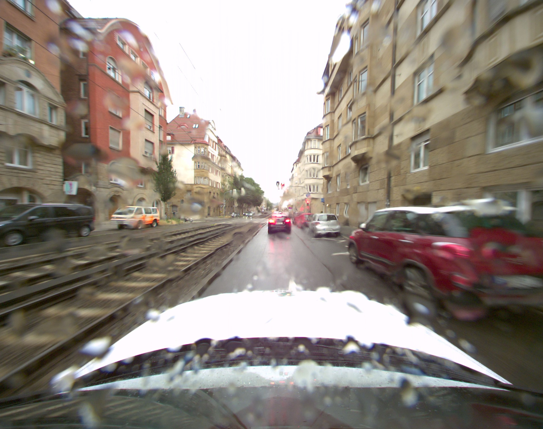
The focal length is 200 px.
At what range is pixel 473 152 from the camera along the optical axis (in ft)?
23.2

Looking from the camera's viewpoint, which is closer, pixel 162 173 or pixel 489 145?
pixel 489 145

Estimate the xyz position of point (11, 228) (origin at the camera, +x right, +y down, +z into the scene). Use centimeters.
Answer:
(-1137, 65, 876)

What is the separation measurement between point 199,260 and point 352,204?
15420mm

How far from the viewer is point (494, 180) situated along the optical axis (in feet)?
20.8

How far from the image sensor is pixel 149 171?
25254 millimetres

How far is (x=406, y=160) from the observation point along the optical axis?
10.7 meters

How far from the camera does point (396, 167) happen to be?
38.1ft

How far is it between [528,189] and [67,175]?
28832mm

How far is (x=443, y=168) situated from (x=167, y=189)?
936 inches

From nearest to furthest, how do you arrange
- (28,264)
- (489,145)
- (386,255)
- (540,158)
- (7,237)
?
(386,255) → (540,158) → (28,264) → (489,145) → (7,237)

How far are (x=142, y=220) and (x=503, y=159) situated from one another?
2162cm

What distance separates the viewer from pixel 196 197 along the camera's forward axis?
149ft

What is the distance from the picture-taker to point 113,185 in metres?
20.0

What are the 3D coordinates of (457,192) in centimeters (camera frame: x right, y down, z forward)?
(688, -78, 768)

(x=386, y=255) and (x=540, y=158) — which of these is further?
(x=540, y=158)

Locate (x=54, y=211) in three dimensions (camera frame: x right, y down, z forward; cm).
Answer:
(-1139, -9, 1050)

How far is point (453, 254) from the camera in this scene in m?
2.84

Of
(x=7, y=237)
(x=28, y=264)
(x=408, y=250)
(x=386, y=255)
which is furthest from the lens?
(x=7, y=237)

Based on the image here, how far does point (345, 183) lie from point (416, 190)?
10.7 metres

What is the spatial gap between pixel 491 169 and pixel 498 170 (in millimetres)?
213

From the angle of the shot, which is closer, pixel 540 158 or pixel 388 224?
pixel 388 224

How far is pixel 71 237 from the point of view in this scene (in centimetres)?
1136
